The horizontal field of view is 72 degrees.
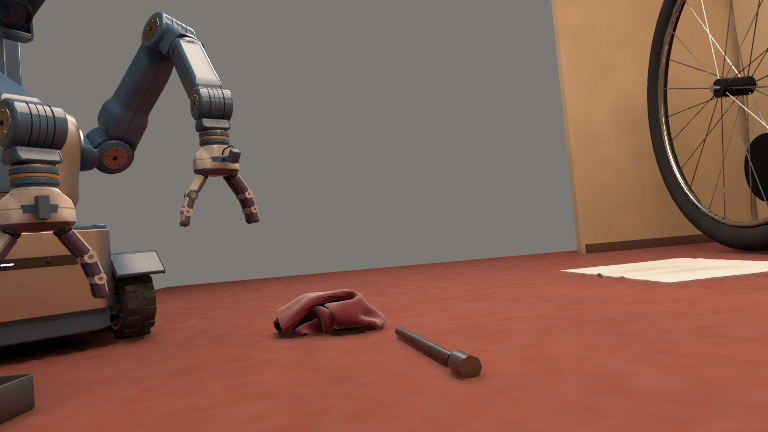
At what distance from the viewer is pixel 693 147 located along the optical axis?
284.3cm

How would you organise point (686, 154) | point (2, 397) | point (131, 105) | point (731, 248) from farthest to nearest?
point (686, 154) > point (731, 248) > point (131, 105) > point (2, 397)

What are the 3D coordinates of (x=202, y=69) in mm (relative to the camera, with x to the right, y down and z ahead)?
(-386, -312, 1136)

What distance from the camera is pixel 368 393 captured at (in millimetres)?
622

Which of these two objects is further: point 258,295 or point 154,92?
point 258,295

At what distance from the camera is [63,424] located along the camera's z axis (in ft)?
1.996

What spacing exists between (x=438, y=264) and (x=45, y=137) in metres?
2.490

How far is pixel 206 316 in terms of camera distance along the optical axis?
1.537 metres

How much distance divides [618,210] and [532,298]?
1.791 metres

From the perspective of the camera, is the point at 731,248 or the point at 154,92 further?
the point at 731,248

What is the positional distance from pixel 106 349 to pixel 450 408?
2.829 feet

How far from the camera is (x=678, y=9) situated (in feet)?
7.633

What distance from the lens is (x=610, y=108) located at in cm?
286.1

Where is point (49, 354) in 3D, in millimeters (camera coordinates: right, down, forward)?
(-697, 288, 1112)

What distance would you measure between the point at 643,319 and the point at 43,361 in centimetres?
111.6

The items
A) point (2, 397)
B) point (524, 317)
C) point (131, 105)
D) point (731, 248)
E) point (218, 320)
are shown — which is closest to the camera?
point (2, 397)

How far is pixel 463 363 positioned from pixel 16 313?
883 millimetres

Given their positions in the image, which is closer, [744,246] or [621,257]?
[744,246]

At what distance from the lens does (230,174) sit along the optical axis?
1104 millimetres

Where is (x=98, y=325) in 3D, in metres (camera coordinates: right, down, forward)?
(-0.602, 0.231, 1.126)

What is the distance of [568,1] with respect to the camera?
2888 mm

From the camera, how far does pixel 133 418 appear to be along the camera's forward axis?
607 millimetres

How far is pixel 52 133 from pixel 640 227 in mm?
2780
